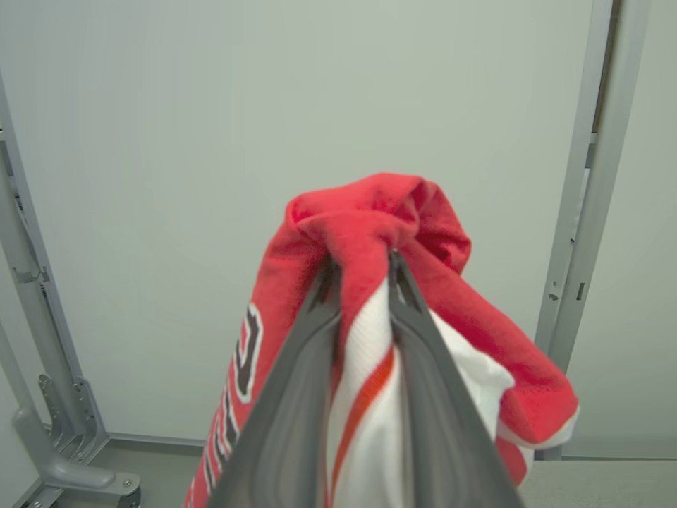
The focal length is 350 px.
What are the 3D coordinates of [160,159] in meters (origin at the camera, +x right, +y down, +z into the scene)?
(-0.303, -0.163, 0.590)

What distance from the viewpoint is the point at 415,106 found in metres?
0.516

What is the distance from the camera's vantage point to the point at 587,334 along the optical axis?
0.632m

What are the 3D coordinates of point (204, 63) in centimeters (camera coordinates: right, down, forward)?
(-20.4, -29.3, 52.0)

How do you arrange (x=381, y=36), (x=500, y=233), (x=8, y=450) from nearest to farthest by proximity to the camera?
(x=381, y=36) → (x=500, y=233) → (x=8, y=450)

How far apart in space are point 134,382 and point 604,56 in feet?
3.578

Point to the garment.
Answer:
(388, 212)

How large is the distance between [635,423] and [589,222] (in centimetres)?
48.4

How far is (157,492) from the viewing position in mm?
759

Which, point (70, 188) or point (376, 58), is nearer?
point (376, 58)

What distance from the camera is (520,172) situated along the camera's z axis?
21.16 inches

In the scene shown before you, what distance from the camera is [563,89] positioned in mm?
487

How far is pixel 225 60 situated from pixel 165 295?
0.456m

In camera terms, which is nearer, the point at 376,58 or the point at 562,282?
the point at 376,58

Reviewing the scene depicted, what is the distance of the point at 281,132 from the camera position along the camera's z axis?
550 millimetres

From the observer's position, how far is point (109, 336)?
29.77 inches

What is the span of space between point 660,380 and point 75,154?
3.927ft

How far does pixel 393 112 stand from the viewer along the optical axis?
522 millimetres
